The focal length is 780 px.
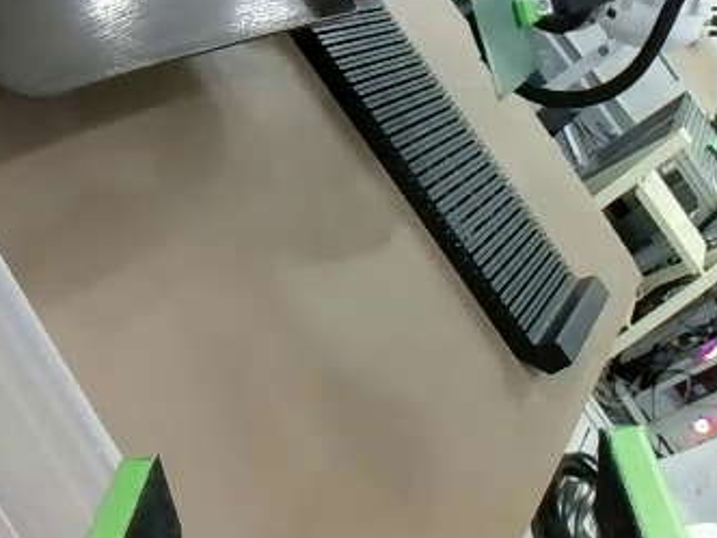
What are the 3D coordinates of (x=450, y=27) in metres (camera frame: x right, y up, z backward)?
(0.128, 0.335, -1.048)

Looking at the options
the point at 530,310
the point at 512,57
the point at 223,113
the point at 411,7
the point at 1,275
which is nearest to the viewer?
the point at 1,275

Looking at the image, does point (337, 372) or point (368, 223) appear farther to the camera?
point (368, 223)

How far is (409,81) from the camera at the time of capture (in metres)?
0.850

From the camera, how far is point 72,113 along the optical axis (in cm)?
52.2

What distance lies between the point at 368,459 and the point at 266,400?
0.094m

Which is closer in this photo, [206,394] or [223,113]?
[206,394]

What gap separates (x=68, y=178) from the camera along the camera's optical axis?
19.42 inches

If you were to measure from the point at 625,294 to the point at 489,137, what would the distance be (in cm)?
29.5

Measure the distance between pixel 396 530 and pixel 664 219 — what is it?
5.875 ft

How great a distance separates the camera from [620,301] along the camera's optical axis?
101.0 centimetres

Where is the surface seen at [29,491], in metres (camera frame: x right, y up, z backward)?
(-0.167, -0.114, -0.364)

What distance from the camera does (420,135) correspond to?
80.5 cm

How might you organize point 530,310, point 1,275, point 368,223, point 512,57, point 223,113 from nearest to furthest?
point 1,275 → point 512,57 → point 223,113 → point 368,223 → point 530,310

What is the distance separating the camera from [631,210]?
2514 millimetres

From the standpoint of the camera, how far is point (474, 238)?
30.64 inches

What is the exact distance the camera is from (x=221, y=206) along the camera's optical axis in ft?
1.918

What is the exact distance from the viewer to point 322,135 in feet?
2.366

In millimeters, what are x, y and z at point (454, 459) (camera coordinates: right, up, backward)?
(79, -157, -632)

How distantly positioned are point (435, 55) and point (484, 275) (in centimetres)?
34.5

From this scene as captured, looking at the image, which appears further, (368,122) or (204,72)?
(368,122)

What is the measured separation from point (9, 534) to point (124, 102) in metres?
0.331

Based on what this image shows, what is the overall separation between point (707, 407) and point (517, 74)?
2.691m
